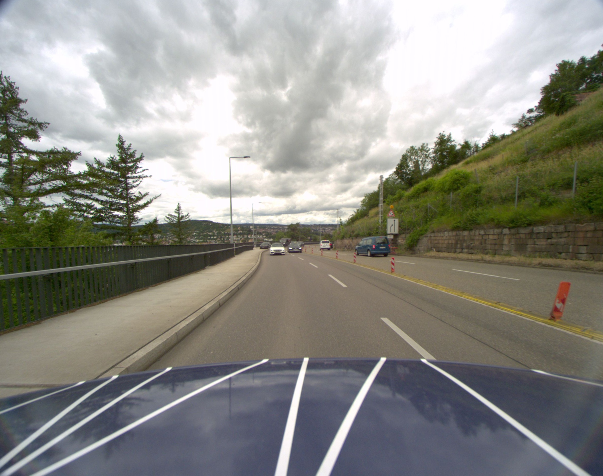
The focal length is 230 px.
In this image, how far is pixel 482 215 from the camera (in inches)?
539

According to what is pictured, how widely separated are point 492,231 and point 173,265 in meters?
16.1

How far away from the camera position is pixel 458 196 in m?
16.5

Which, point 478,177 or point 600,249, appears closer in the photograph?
point 600,249

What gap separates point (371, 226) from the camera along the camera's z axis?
2765 centimetres

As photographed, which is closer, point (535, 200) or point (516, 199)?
point (535, 200)

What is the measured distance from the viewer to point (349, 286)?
27.2 feet

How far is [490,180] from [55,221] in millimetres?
24925

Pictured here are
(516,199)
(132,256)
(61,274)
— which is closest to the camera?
(61,274)

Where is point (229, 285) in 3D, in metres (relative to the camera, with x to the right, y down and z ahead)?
(-2.56, 1.72, 8.22)

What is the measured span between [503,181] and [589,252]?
7.89m

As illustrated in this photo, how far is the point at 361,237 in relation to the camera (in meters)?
29.9

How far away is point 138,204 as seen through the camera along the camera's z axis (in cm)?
1884

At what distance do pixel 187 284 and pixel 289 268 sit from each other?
22.8 ft

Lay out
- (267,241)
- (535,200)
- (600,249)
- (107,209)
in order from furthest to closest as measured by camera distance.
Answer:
(267,241) → (107,209) → (535,200) → (600,249)

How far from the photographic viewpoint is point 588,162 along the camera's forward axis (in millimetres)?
10840

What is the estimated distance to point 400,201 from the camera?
3370 centimetres

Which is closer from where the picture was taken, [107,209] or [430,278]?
[430,278]

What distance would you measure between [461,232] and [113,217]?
81.9ft

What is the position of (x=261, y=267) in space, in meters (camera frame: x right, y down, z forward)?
(-2.63, 1.99, 15.36)

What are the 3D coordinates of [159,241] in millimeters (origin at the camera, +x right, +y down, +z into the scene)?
(-13707, 334, 22513)

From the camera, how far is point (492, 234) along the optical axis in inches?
487

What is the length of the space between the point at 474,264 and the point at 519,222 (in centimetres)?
296
